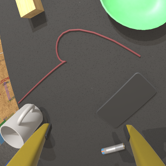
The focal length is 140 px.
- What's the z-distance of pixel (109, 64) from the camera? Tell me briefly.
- Estimated at 30.1 centimeters.
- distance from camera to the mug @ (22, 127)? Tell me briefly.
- Somewhere near 30.2 centimeters.
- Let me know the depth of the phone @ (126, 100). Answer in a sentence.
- Its depth is about 31.2 centimeters.
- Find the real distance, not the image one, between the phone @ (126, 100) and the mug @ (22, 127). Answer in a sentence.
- The distance is about 24.7 centimeters.
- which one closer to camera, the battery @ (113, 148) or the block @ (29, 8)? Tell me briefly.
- the block
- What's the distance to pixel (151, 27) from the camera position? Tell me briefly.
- Looks like 22.7 centimeters.
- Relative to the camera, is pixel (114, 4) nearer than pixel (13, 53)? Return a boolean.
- True
